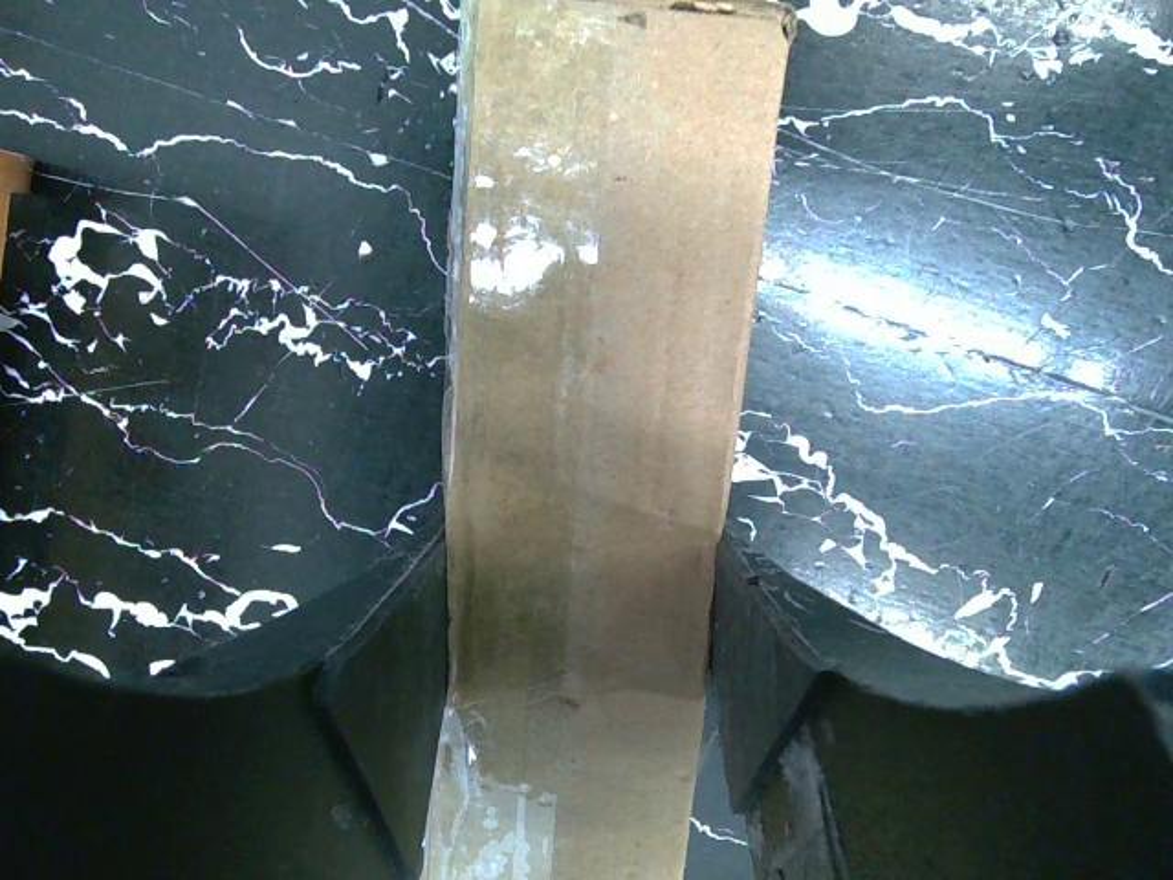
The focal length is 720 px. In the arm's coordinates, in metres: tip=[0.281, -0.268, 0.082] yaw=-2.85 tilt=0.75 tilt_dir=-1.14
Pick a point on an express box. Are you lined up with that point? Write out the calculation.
Express box: pixel (596, 330)
Spot straight below the gripper: (579, 539)
Offset right in the picture ~ 0.005 m
Offset up in the picture ~ 0.042 m
Picture right, in the arm's axes = (cos(yaw), sin(yaw)) = (cos(-2.85), sin(-2.85)) = (-0.958, -0.287)
Picture up, in the arm's axes = (-sin(yaw), cos(yaw)) = (0.287, -0.958)
Move = offset right * picture right + offset up * picture up = 0.005 * (-0.958, -0.287) + 0.042 * (0.287, -0.958) = (0.007, -0.042) m
Target = tip + move = (0.281, -0.268) + (0.007, -0.042) = (0.288, -0.310) m
Length of the move = sqrt(0.007**2 + (-0.042)**2) = 0.043 m
Lined up (within 0.02 m)? 0.043 >= 0.02, so no
